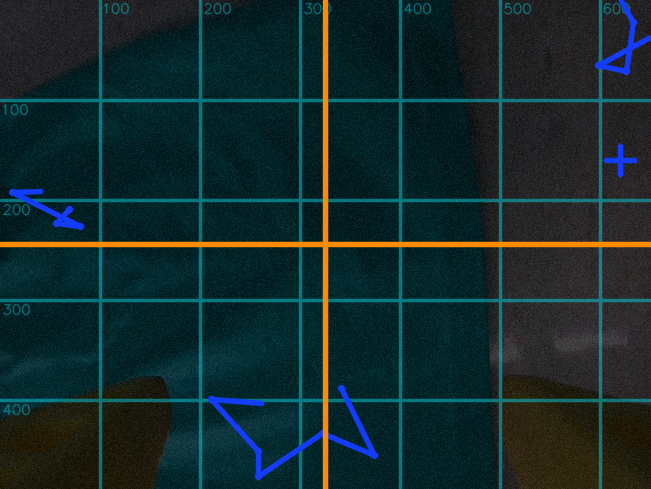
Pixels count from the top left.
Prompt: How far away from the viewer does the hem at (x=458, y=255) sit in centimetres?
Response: Roughly 17.8 cm

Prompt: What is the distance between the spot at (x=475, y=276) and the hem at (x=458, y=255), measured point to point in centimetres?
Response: Roughly 1.2 cm

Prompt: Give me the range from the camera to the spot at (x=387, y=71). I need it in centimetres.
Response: Roughly 17.1 cm

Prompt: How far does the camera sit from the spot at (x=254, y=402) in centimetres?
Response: Roughly 23.6 cm

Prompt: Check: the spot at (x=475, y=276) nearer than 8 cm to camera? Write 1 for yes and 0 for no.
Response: 0

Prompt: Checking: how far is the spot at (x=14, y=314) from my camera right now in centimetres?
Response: Roughly 29.5 cm

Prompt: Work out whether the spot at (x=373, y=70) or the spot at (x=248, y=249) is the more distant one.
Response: The spot at (x=248, y=249)

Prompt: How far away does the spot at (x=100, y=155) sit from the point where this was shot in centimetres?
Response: Roughly 23.5 cm

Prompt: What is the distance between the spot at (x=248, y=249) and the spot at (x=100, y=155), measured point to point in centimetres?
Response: Roughly 11.0 cm

